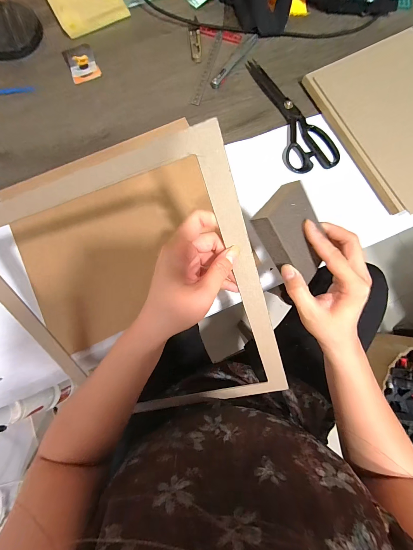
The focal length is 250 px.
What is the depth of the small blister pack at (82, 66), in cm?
45.2
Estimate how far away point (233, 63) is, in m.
0.45
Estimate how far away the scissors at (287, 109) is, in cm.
43.7
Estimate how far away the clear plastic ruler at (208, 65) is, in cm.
45.0
